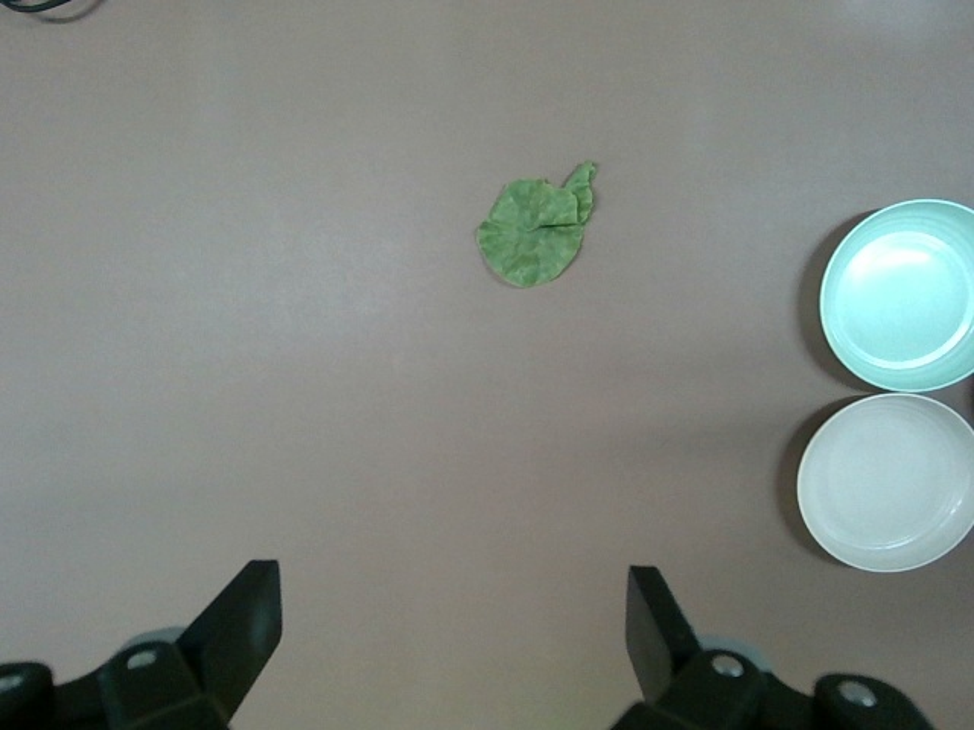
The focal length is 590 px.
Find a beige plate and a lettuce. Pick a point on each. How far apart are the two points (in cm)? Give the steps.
Beige plate: at (888, 482), depth ≈ 64.1 cm
Lettuce: at (536, 233), depth ≈ 63.6 cm
Offset across the image ≈ 47.2 cm
Depth offset = 64.1 − 63.6 = 0.5 cm
Straight-line distance = √(offset across the image² + depth offset²) = √(47.2² + 0.5²) = 47.2 cm
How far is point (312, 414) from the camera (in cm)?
67.4
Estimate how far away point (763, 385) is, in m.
0.647
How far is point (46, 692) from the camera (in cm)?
9.8
